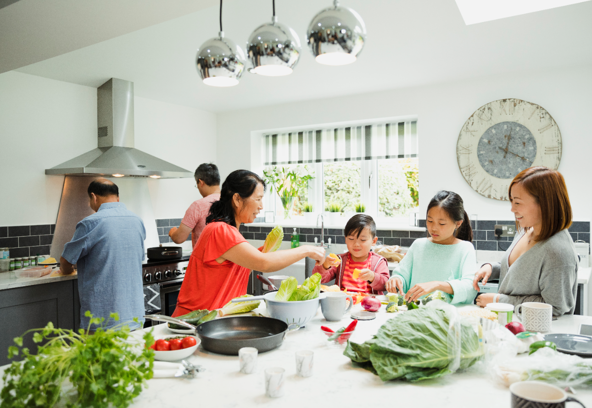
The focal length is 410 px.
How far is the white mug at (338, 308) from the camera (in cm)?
161.5
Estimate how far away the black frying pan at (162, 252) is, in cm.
390.2
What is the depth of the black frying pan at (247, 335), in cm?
138.6
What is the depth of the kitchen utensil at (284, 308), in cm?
148.0
